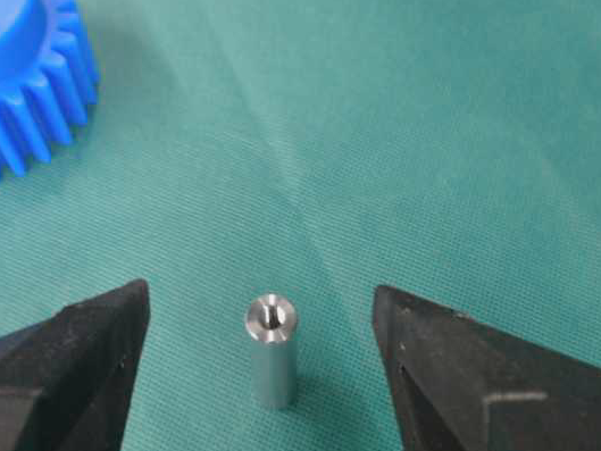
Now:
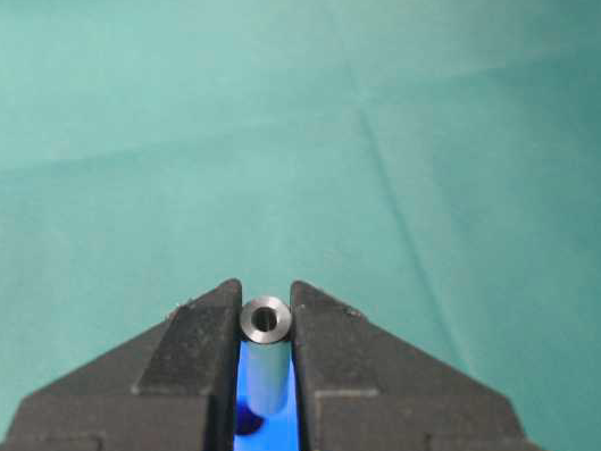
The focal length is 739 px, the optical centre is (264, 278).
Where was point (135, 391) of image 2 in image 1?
on the gripper
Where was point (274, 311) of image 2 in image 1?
moved
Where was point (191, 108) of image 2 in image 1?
out of view
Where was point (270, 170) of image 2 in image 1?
out of view
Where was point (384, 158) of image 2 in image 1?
out of view
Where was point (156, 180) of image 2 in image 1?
out of view
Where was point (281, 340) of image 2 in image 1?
moved
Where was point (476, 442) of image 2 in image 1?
on the gripper
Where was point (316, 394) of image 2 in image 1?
on the gripper
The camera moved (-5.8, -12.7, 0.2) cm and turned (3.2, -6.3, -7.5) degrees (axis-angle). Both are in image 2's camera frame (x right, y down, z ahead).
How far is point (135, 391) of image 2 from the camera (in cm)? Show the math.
Same point in image 1: it moves with the camera, so can't triangulate
Estimated depth ≈ 9.6 cm
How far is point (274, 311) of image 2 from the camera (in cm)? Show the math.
Same point in image 1: it moved, so can't triangulate
Estimated depth ≈ 15.5 cm
